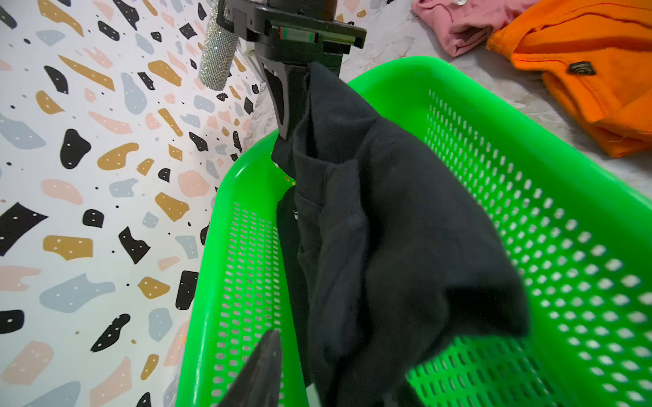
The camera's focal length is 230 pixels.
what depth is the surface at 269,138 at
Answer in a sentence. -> I'd say 27.8 centimetres.
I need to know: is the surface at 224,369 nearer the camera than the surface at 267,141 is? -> Yes
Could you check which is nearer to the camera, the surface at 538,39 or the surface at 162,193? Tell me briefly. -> The surface at 538,39.
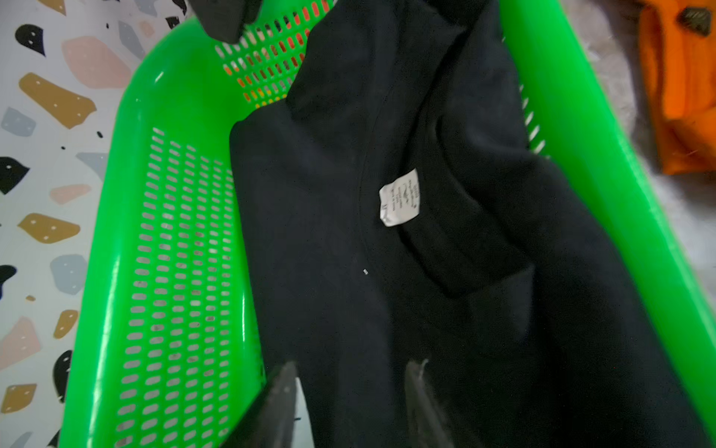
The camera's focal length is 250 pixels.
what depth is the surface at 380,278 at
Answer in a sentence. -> I'd say 16.7 centimetres.
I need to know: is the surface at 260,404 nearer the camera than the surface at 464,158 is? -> Yes
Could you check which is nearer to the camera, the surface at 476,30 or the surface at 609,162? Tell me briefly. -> The surface at 609,162.
